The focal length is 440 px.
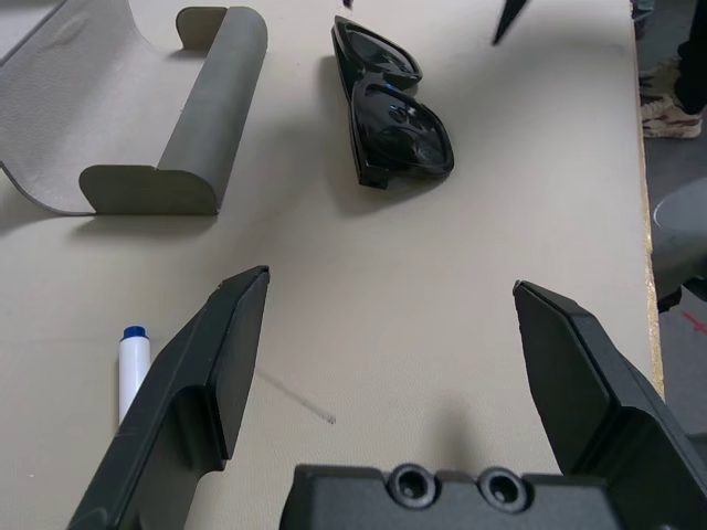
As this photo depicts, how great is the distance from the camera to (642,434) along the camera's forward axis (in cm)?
7.6

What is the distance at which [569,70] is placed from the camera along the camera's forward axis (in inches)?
10.90

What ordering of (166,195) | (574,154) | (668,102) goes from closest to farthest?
(166,195)
(574,154)
(668,102)

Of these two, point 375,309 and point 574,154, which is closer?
point 375,309

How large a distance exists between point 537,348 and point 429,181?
0.121 m

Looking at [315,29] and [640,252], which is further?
[315,29]

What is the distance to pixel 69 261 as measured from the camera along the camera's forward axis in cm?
18.4

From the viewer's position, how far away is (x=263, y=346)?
16.0 centimetres

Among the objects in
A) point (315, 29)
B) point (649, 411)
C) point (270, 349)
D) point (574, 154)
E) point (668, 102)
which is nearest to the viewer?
point (649, 411)

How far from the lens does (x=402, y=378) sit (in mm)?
152

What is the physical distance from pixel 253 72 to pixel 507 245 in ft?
0.584

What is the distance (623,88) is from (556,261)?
155 millimetres

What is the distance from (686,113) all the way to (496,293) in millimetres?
1559

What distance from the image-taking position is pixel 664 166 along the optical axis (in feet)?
4.289

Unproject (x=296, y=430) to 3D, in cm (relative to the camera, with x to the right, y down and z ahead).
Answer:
(-1.8, 5.3, 14.1)

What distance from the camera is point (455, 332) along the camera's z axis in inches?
6.40

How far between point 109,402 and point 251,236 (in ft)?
0.274

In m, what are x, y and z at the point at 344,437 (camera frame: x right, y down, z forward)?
(-0.003, 0.055, 0.140)

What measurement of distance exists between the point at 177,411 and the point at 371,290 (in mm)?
107

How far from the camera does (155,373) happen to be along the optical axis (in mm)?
80

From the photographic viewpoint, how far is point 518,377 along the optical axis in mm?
151

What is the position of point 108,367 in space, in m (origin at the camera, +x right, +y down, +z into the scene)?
(-0.087, 0.036, 0.155)

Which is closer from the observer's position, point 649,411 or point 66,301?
point 649,411
